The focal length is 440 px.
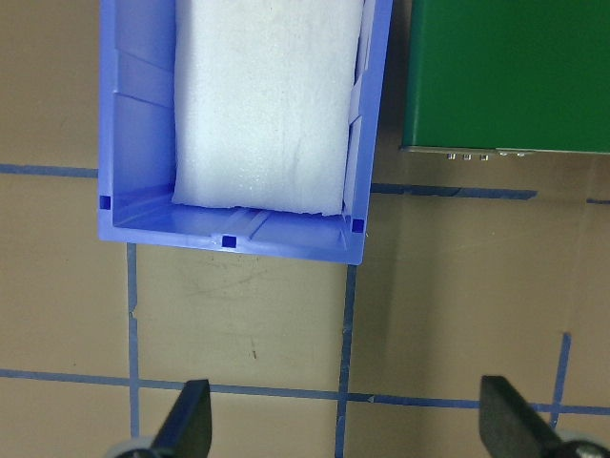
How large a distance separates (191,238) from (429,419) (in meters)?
0.354

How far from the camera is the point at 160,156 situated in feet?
1.319

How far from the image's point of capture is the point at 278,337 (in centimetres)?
49.2

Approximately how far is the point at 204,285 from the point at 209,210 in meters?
0.099

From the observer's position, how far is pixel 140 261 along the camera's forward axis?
0.482 metres

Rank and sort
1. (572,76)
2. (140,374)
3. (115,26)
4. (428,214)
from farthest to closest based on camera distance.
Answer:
(140,374), (428,214), (572,76), (115,26)

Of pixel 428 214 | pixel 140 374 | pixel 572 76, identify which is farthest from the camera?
pixel 140 374

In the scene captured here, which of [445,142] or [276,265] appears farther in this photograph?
[276,265]

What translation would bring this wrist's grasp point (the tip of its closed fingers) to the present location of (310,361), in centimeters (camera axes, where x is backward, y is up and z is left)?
(-33.6, -8.9, 0.9)

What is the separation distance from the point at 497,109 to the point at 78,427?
1.852 feet

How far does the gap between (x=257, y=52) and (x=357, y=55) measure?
0.091 metres

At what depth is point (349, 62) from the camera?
40.2 centimetres

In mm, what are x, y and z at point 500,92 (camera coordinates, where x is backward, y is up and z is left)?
(-363, 114, -159)

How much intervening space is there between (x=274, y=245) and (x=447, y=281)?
233mm

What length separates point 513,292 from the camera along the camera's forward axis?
1.557ft

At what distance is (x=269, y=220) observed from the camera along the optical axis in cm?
40.9

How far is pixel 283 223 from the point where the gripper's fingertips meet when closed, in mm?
254

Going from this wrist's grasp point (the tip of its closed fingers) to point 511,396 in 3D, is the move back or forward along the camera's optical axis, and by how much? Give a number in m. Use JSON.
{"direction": "back", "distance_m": 0.032}

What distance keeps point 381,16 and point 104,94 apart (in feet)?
0.658

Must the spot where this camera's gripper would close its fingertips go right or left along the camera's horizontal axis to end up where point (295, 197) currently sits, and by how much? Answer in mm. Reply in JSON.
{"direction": "left", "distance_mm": 24}

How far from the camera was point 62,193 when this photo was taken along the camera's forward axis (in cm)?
47.0

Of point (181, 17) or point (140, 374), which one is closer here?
point (181, 17)

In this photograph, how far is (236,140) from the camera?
1.371 feet

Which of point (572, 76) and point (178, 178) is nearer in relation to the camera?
point (572, 76)

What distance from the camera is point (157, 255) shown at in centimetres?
48.0

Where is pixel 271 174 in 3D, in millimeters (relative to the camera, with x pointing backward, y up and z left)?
(-423, 54, 35)

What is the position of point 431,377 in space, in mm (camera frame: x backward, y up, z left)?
(-495, -164, -139)
